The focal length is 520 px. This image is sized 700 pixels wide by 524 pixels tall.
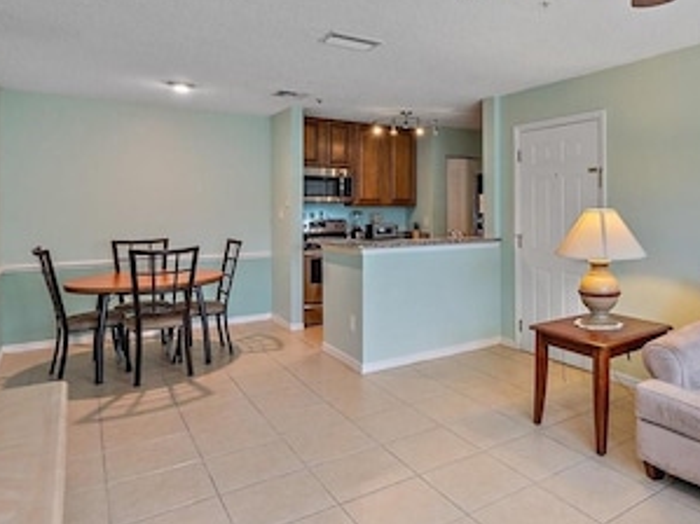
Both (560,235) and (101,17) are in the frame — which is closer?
(101,17)

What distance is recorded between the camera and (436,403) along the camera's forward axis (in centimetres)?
359

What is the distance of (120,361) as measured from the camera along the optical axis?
206 inches

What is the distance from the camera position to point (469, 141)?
7.12 m

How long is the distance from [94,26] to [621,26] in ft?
10.0

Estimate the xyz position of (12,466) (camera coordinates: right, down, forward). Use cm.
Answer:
(-80, 50, 170)

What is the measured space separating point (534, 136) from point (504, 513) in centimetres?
307

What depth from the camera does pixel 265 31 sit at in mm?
3231

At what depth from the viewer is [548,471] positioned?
101 inches

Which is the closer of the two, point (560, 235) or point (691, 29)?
point (691, 29)

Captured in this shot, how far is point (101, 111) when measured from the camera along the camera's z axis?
5788mm

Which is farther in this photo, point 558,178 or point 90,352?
point 90,352

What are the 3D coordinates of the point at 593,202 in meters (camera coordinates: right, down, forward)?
(1.90, -0.46, 3.71)

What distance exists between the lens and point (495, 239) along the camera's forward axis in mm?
4724

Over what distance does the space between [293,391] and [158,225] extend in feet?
9.41

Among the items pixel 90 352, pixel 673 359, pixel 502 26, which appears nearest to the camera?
pixel 673 359

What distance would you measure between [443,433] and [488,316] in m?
1.90

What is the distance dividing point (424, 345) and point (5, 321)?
3.72 metres

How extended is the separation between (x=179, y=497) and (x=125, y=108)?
167 inches

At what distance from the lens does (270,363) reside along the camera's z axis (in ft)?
15.9

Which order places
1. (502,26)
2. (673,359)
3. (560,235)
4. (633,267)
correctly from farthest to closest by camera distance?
(560,235)
(633,267)
(502,26)
(673,359)

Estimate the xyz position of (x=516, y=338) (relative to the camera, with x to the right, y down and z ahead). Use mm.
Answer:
(1551, 686, 4643)

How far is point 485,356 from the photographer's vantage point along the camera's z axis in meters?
4.52
